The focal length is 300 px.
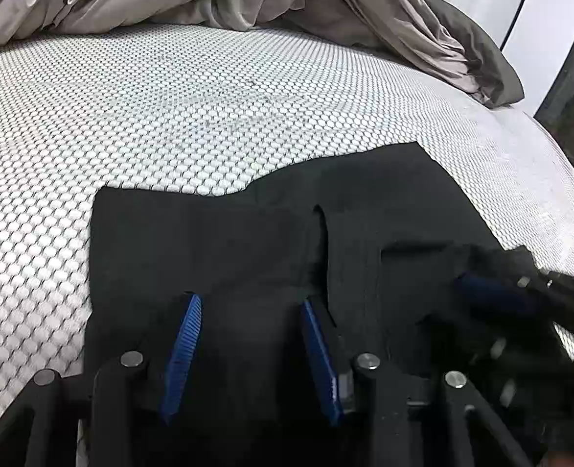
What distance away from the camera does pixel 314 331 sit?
9.8 cm

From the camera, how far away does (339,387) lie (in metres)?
0.072

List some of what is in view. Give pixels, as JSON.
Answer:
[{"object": "mattress", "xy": [73, 153]}]

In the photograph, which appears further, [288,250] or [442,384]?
[288,250]

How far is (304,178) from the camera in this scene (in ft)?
0.603

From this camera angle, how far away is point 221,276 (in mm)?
138

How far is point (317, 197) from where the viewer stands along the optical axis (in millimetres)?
177

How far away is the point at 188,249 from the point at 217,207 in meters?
0.030

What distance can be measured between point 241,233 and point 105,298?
0.248ft

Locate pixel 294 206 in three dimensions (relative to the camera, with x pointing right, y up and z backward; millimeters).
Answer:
(4, 15, -169)

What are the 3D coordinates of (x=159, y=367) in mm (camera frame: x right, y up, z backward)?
(-34, -37, -70)

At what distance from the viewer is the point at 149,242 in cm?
14.0

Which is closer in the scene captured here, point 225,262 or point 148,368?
point 148,368

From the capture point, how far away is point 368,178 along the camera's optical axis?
0.654 ft

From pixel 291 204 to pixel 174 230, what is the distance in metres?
0.066

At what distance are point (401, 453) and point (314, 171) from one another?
0.164 metres

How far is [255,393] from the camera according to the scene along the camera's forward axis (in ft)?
0.367

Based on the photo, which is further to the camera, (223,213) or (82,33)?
(82,33)
